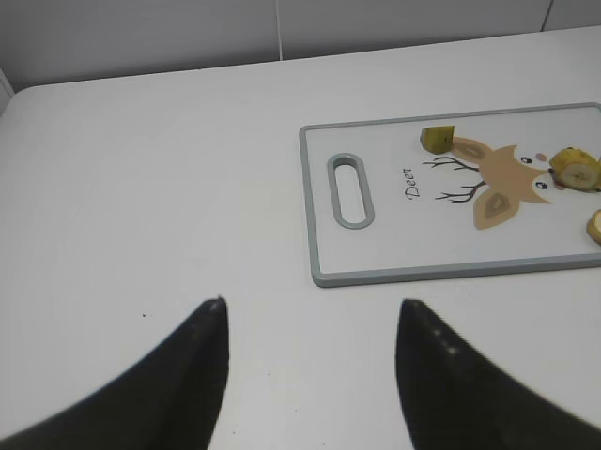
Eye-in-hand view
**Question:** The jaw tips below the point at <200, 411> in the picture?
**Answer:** no

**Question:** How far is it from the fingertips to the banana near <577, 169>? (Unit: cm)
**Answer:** 43.1

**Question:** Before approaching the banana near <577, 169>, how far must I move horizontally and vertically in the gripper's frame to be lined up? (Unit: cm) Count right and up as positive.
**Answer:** (26.2, -4.7)

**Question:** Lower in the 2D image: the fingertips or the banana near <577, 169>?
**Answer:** the fingertips

